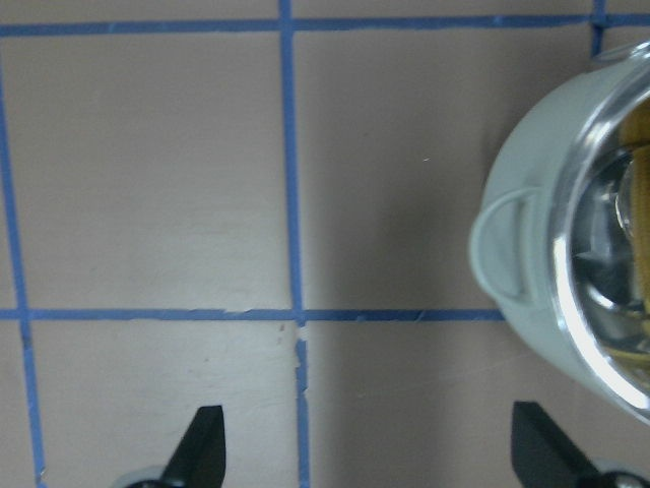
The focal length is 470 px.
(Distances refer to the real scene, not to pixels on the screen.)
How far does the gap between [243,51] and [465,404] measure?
13.73 inches

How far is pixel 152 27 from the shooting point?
377 millimetres

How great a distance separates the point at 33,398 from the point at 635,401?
465 millimetres

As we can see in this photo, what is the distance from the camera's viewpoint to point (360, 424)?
1.354 feet

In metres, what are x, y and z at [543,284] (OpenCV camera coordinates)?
(0.120, 0.021, 0.261)

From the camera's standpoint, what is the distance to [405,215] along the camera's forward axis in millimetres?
390

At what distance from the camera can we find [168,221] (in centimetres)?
39.6

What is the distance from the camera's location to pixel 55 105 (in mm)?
387

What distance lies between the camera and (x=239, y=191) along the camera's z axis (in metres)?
0.391

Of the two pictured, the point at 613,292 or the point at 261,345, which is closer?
the point at 613,292

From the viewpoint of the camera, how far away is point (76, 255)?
1.319 feet

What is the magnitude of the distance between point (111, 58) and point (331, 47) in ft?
0.586

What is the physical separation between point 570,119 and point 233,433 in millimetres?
358

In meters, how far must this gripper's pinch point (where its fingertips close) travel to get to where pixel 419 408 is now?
0.271

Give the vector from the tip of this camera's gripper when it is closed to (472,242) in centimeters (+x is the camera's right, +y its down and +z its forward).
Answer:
(7.1, -5.9, 11.1)

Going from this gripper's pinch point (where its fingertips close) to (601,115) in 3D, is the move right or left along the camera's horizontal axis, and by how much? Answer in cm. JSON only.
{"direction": "right", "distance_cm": 13.0}

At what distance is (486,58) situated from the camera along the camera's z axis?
37.2 centimetres

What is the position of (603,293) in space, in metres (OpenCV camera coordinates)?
(0.209, 0.036, 0.356)

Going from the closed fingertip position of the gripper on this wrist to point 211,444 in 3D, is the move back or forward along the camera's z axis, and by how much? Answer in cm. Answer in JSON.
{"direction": "back", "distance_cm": 2.9}

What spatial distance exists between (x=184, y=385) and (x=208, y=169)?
18.9 cm

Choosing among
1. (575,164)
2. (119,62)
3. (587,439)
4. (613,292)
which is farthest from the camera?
(587,439)

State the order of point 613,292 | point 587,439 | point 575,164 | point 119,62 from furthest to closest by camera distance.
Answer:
1. point 587,439
2. point 119,62
3. point 613,292
4. point 575,164

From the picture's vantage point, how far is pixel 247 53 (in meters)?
0.377

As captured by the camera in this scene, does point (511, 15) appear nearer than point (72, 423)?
Yes

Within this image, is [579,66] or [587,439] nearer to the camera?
[579,66]

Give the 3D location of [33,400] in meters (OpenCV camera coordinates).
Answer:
(-0.263, 0.138, 0.419)

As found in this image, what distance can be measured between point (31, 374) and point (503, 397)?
414 mm
